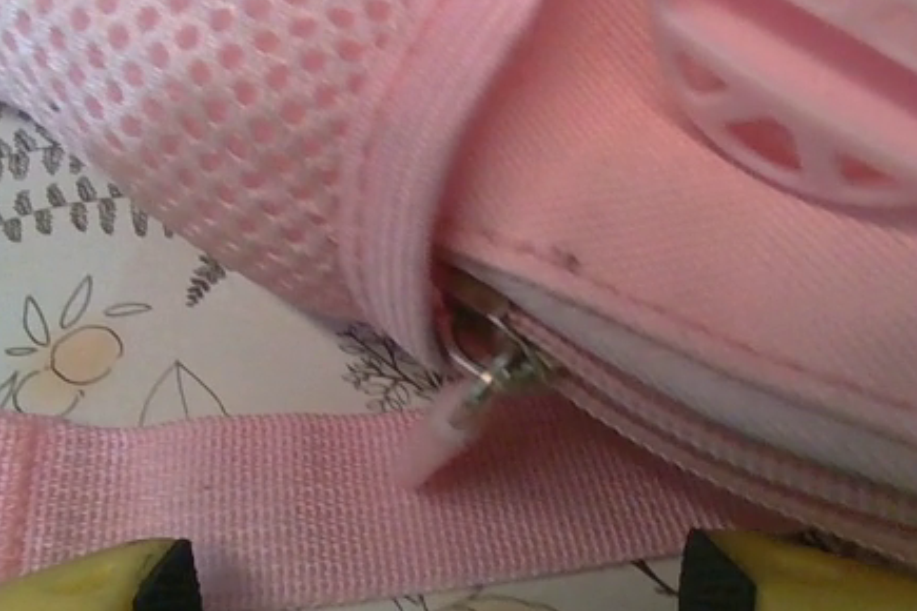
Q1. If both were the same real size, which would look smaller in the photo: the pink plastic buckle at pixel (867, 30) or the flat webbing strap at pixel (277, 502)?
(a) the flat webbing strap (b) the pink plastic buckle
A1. a

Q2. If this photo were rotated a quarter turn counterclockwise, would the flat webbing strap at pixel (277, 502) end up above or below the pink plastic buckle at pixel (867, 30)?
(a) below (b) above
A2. a

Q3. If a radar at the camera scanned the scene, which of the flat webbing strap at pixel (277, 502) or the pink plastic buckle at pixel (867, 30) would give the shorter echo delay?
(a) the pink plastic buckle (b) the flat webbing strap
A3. a

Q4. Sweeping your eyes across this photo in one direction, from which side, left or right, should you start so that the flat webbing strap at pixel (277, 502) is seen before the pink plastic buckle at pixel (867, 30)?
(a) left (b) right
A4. a

